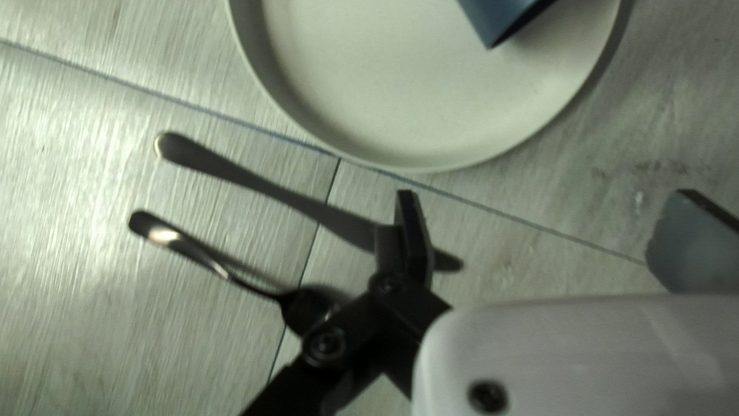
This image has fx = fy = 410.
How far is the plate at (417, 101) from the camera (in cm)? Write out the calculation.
Physical size ~ 20.5 cm
Edge pixels: (262, 86), (581, 86)
Size in pixels = 581 - 262 = 319 px
Depth = focal length * physical size / size in pixels = 410 * 20.5 / 319 = 26.3 cm
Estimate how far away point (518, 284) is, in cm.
30.7
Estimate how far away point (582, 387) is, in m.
0.067
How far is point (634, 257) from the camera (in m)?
0.300
